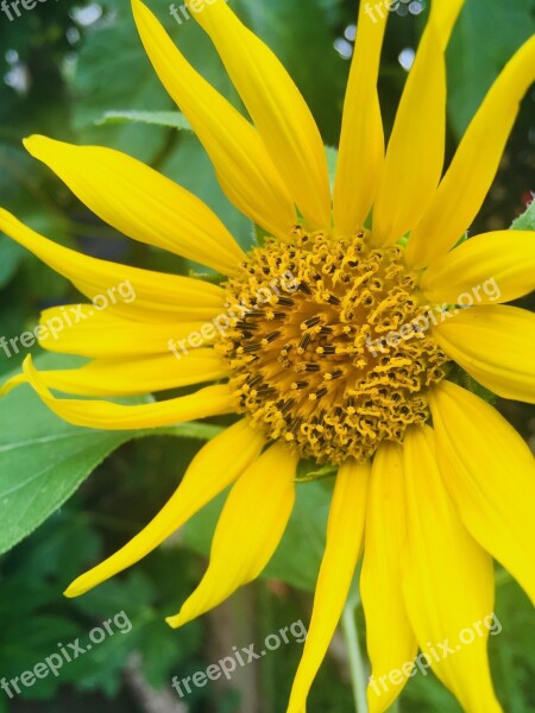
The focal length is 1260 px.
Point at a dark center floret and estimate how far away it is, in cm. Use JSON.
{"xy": [329, 346], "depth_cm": 30.3}
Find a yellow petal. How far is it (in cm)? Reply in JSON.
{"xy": [446, 581], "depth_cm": 27.2}
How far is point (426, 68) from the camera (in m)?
0.26
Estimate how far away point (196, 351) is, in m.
0.32
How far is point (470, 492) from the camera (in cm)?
27.5
